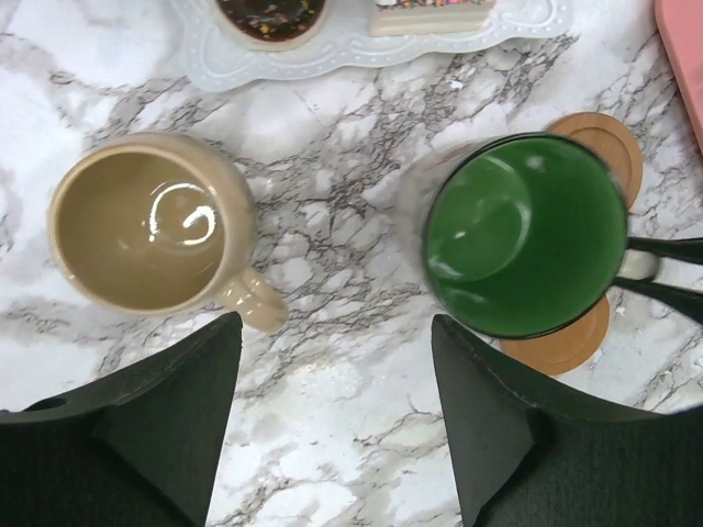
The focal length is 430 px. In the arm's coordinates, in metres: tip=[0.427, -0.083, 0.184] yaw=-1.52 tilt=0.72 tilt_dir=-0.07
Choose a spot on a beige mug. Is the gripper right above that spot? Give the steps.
Beige mug: at (152, 216)
Where the gripper would land: (320, 259)
Gap right in the image ≈ -0.111 m
Gap up in the image ≈ 0.032 m
Image right, in the arm's axes = (cos(yaw), sin(yaw)) = (cos(-1.52), sin(-1.52)) = (0.051, -0.999)
Image up, in the arm's axes = (-sin(yaw), cos(yaw)) = (0.999, 0.051)
Move = gap right * image right + gap up * image up = -0.111 * (0.051, -0.999) + 0.032 * (0.999, 0.051) = (0.026, 0.113) m
Target = tip + move = (0.427, -0.083) + (0.026, 0.113) = (0.453, 0.030) m
Distance to move = sqrt(0.026^2 + 0.113^2) = 0.116 m
Lined up (within 0.02 m)? 0.116 >= 0.02, so no
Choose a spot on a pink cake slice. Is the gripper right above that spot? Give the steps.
Pink cake slice: at (393, 17)
Where the gripper would land: (320, 259)
Gap right in the image ≈ 0.045 m
Gap up in the image ≈ 0.150 m
Image right, in the arm's axes = (cos(yaw), sin(yaw)) = (cos(-1.52), sin(-1.52)) = (0.051, -0.999)
Image up, in the arm's axes = (-sin(yaw), cos(yaw)) = (0.999, 0.051)
Move = gap right * image right + gap up * image up = 0.045 * (0.051, -0.999) + 0.150 * (0.999, 0.051) = (0.152, -0.037) m
Target = tip + move = (0.427, -0.083) + (0.152, -0.037) = (0.579, -0.120) m
Distance to move = sqrt(0.152^2 + (-0.037)^2) = 0.156 m
Lined up (within 0.02 m)? 0.156 >= 0.02, so no
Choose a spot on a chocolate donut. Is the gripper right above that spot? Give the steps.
Chocolate donut: at (269, 21)
Where the gripper would land: (320, 259)
Gap right in the image ≈ -0.029 m
Gap up in the image ≈ 0.144 m
Image right, in the arm's axes = (cos(yaw), sin(yaw)) = (cos(-1.52), sin(-1.52)) = (0.051, -0.999)
Image up, in the arm's axes = (-sin(yaw), cos(yaw)) = (0.999, 0.051)
Move = gap right * image right + gap up * image up = -0.029 * (0.051, -0.999) + 0.144 * (0.999, 0.051) = (0.142, 0.036) m
Target = tip + move = (0.427, -0.083) + (0.142, 0.036) = (0.569, -0.047) m
Distance to move = sqrt(0.142^2 + 0.036^2) = 0.146 m
Lined up (within 0.02 m)? 0.146 >= 0.02, so no
